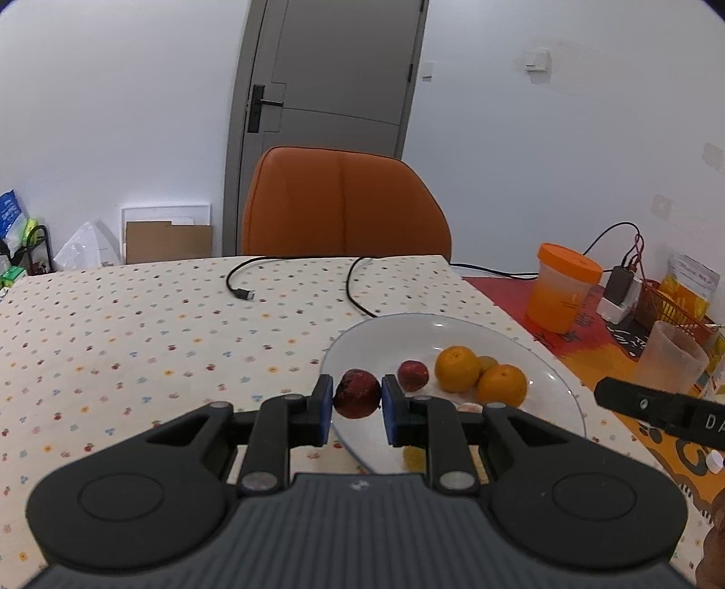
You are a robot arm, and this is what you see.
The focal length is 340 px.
Of point (423, 213) and point (112, 226), the one in front from the camera's view is point (423, 213).
From the look of it, point (136, 103) is 42.8 in from the camera.
Ranking point (347, 549) and point (430, 96) by depth, the farther comes out as point (430, 96).
Point (112, 226) and point (317, 91) sit about 47.2 in from each other.
The depth at point (317, 91) is 54.1 in.
From where the picture was taken, point (282, 287) is about 15.8 in away.
Between point (282, 287) and point (430, 96), the distance is 57.7 in.
